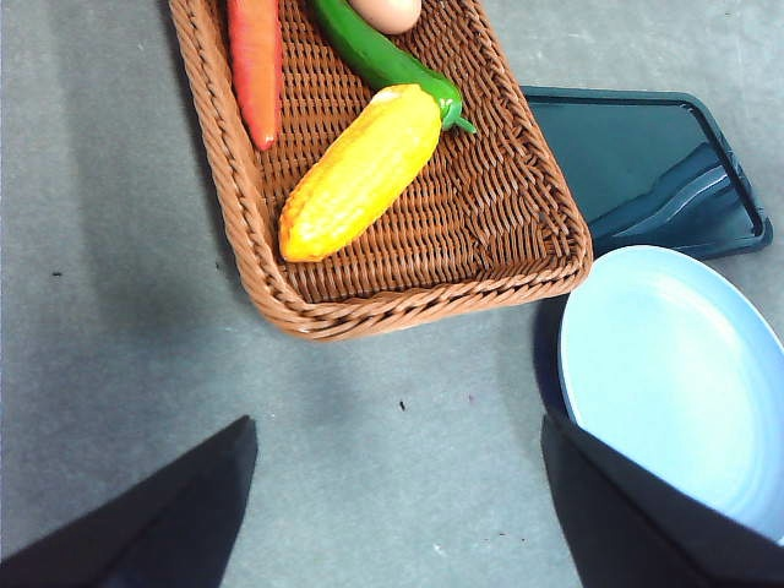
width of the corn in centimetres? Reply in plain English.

About 4.4 cm, judging by the image.

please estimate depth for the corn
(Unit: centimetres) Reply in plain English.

Roughly 29.8 cm from the viewpoint.

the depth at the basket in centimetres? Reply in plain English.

Roughly 35.3 cm.

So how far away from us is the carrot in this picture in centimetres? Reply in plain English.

About 31.3 cm.

